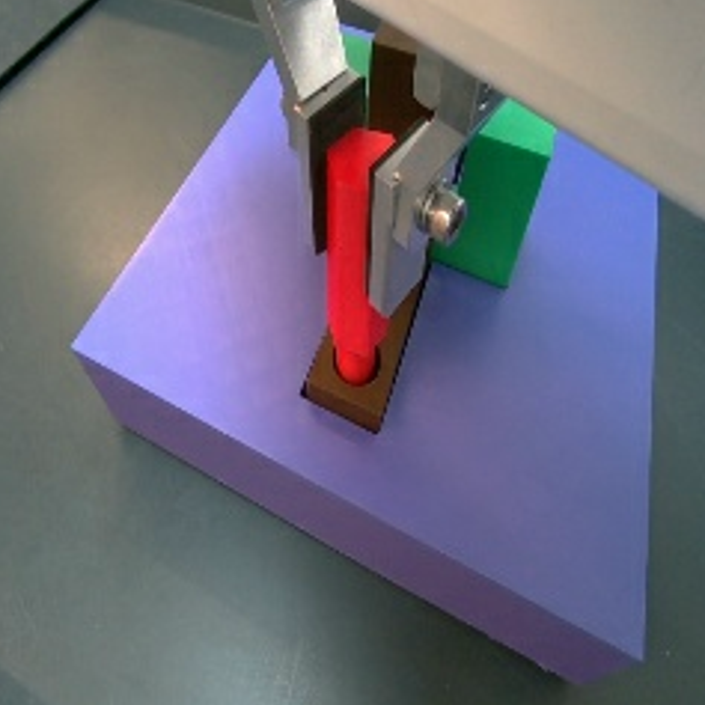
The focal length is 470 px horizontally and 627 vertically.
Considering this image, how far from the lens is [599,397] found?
19.1 centimetres

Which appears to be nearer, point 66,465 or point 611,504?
point 611,504

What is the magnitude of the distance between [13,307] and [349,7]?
0.979 feet

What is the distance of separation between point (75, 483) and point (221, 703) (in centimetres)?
10.9

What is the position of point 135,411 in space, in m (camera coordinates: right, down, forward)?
(-0.101, 0.021, 0.212)

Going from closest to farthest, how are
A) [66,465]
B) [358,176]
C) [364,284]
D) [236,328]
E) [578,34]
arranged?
[578,34], [358,176], [364,284], [236,328], [66,465]

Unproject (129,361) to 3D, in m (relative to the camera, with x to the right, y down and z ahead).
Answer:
(-0.094, 0.003, 0.192)

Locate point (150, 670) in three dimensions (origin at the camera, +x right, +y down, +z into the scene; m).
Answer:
(-0.085, 0.100, 0.190)

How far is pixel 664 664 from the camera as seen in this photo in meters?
0.20

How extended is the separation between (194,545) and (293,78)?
16.1 cm

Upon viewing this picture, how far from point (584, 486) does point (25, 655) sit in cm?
23.3

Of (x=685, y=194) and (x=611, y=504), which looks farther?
(x=611, y=504)

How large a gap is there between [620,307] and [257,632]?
0.19 meters

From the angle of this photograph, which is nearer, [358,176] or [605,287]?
[358,176]

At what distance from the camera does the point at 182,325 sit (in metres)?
0.20

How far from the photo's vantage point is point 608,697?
0.19m

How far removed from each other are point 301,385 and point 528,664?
0.427 feet

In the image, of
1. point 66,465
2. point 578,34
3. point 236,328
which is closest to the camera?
point 578,34

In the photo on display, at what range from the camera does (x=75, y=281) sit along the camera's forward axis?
277mm

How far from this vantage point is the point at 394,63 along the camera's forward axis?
0.15 m

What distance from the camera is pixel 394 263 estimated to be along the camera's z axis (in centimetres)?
14.0

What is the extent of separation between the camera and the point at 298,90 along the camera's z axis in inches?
5.17

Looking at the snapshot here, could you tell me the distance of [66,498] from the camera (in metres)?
0.22
